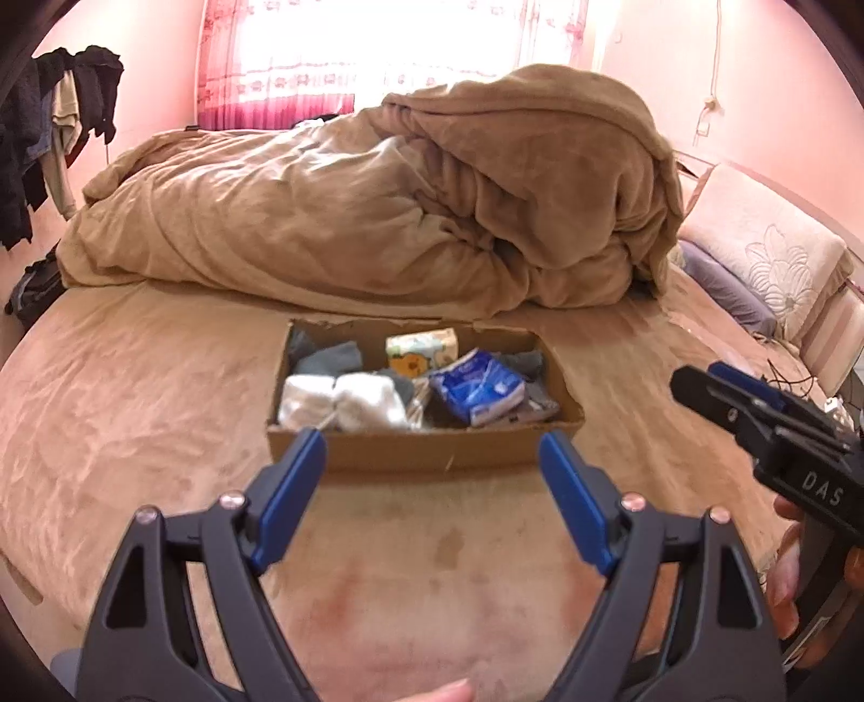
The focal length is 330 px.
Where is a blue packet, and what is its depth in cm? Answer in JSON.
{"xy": [478, 388], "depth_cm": 25.9}
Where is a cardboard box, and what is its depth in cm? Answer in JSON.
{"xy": [451, 447], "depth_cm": 23.7}
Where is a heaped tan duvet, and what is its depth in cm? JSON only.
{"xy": [463, 201], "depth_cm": 41.5}
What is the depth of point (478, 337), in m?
0.330
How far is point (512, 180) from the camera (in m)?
0.331
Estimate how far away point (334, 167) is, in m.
0.372
